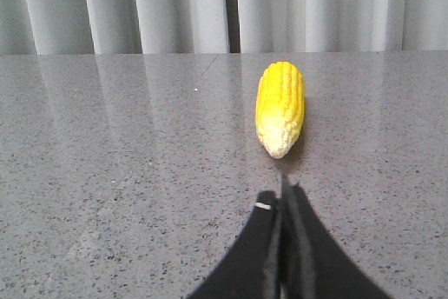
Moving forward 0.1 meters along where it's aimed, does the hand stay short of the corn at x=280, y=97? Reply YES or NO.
YES
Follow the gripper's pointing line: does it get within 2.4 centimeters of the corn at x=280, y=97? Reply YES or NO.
NO
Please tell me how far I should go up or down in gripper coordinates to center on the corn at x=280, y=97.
down: 0.059 meters
